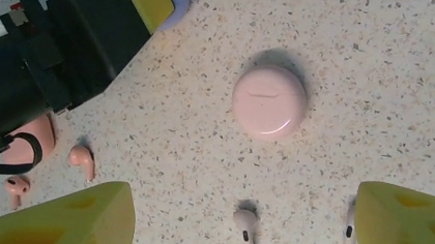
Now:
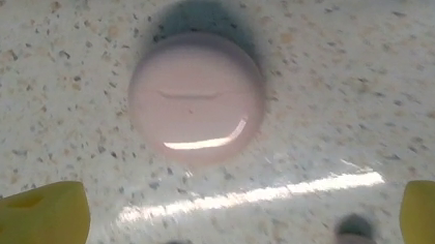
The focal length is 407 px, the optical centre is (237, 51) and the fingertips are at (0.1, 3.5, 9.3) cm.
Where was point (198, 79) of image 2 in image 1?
[267, 87]
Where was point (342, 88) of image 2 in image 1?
[354, 106]
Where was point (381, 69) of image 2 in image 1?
[378, 95]
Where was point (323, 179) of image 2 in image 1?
[342, 166]
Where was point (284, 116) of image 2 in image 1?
[319, 121]
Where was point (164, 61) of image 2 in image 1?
[251, 76]
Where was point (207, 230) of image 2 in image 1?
[269, 194]
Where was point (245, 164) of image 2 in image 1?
[295, 151]
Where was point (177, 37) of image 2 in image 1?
[261, 66]
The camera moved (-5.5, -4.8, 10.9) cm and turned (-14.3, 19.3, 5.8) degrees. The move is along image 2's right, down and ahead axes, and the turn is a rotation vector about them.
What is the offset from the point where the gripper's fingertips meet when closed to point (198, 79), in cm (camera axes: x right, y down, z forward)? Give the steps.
Same point in image 1: (267, 87)
Lens distortion: small
With the camera's turn undone = (267, 87) rotated by (14.3, -19.3, -5.8) degrees = (125, -13)
Parallax in y = -13 - 79 = -92 px
Pixels from centre = -13 - 51 = -64 px
Depth = (focal length · move down - pixels from centre · move ahead) / parallax = (407 · (-4.8) - (-64) · 10.9) / (-92) = (-1953.6 - (-697.6)) / (-92) = -1256 / (-92) = 13.7 cm
Right of the camera = (x - centre x) · depth / focal length = (198 - 237) · 13.7 / 407 = -1.3 cm
Down from the camera = (y - centre y) · depth / focal length = (79 - 51) · 13.7 / 407 = 0.9 cm
Offset = (right, down, depth) - fingertips = (-1.3, 0.9, 13.7) - (0.1, 3.5, 9.3) = (-1.4, -2.6, 4.4) cm
Between the fingers? no
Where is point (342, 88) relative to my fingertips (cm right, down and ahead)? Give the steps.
Same point in image 1: (354, 106)
Lens distortion: small
With the camera's turn undone = (354, 106) rotated by (14.3, -19.3, -5.8) degrees = (213, -2)
Parallax in x = 213 - 342 = -129 px
Pixels from centre = 213 - 237 = -24 px
Depth = (focal length · move right - pixels from centre · move ahead) / parallax = (407 · (-5.5) - (-24) · 10.9) / (-129) = (-2238.5 - (-261.6)) / (-129) = -1976.9 / (-129) = 15.3 cm
Right of the camera = (x - centre x) · depth / focal length = (342 - 237) · 15.3 / 407 = 3.9 cm
Down from the camera = (y - centre y) · depth / focal length = (88 - 51) · 15.3 / 407 = 1.4 cm
Offset = (right, down, depth) - fingertips = (3.9, 1.4, 15.3) - (0.1, 3.5, 9.3) = (3.8, -2.1, 6.0) cm
Between the fingers? no
